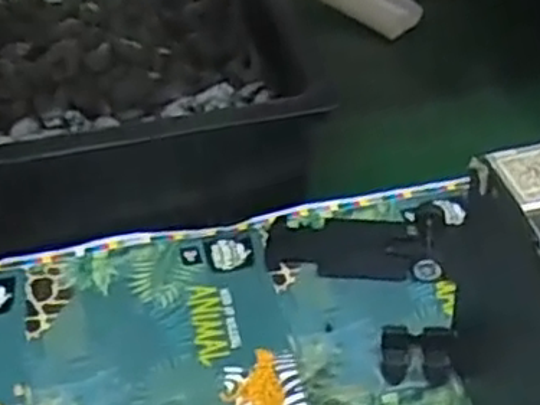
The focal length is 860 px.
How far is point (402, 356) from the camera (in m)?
0.453
